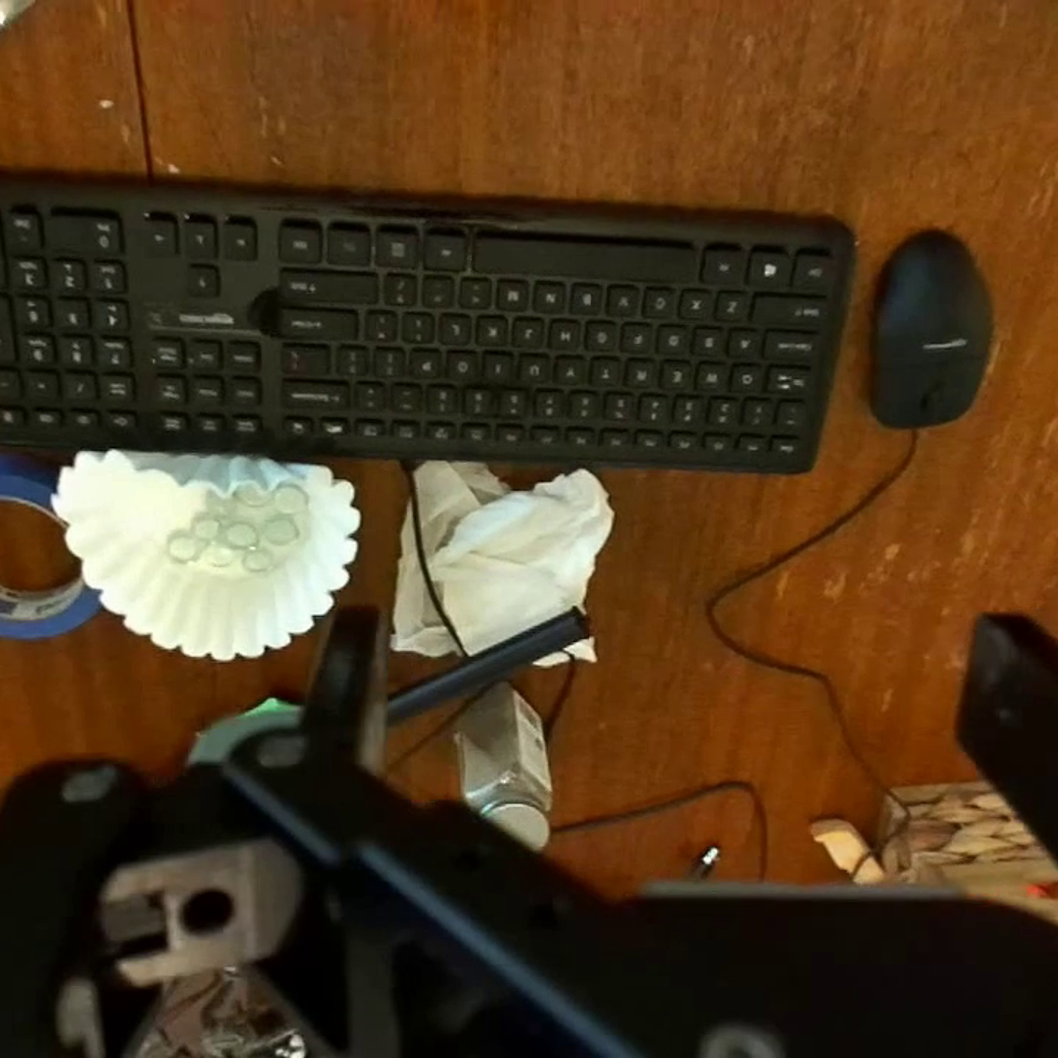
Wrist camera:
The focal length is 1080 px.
true width of the mouse near (932,328): 6.2 centimetres
the mouse near (932,328) max extent: 10.5 centimetres
sensor-to-mouse near (932,328) distance: 56.6 centimetres
